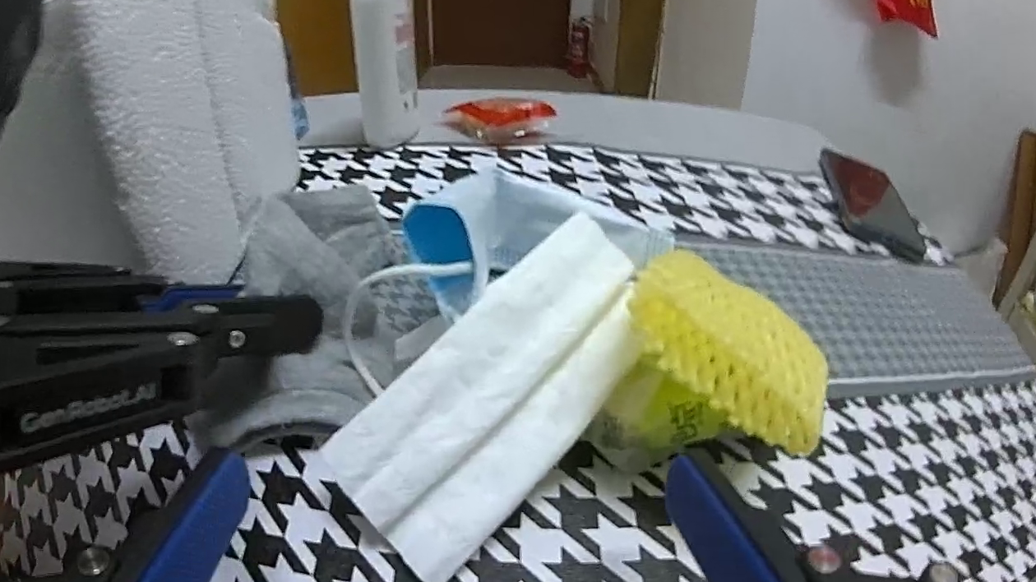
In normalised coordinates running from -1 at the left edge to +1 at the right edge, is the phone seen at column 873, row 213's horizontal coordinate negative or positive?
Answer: Positive
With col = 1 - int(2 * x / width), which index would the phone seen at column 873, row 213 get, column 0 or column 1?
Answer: Column 0
